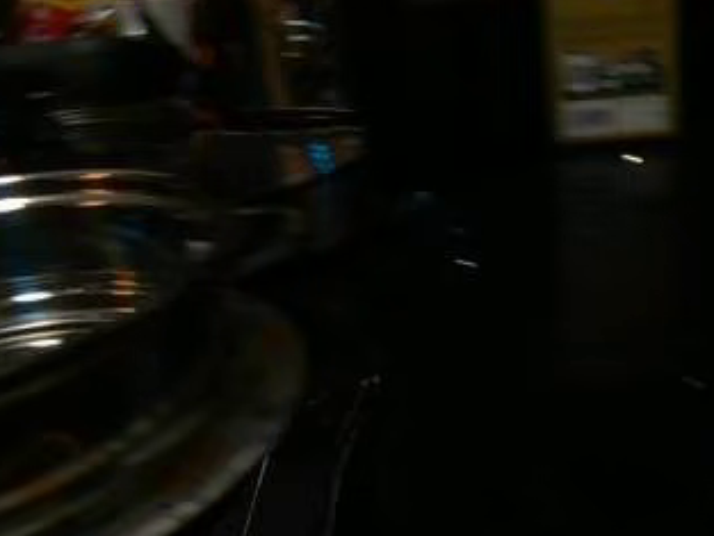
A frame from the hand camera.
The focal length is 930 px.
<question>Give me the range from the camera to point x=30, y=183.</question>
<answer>0.316 m</answer>
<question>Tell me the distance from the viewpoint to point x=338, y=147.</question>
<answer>0.423 m</answer>
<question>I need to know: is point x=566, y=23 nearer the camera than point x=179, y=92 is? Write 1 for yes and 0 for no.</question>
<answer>1</answer>
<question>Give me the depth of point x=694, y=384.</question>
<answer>0.258 m</answer>
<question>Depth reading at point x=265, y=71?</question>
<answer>0.452 m</answer>
